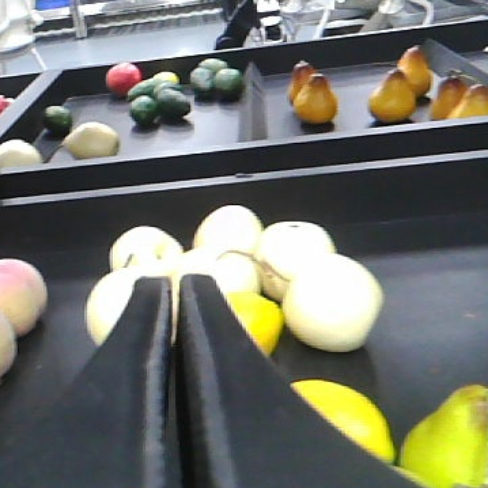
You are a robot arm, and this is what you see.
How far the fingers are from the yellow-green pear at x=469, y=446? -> approx. 337 mm
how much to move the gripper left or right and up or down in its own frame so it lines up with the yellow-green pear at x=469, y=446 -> 170 mm right, 217 mm down
